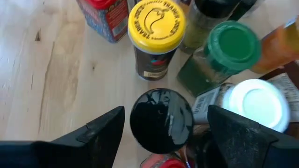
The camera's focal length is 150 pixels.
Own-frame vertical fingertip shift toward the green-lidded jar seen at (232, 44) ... Up.
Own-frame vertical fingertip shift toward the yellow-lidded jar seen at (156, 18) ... Up.
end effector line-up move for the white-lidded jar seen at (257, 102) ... Right: 2.8 inches / up: 0.2 inches.
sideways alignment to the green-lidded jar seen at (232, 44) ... Right: 2.2 inches.
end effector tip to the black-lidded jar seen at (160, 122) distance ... 0.4 inches.
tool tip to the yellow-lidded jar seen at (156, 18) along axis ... 1.4 inches.
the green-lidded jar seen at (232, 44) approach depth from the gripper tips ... 1.1 inches.
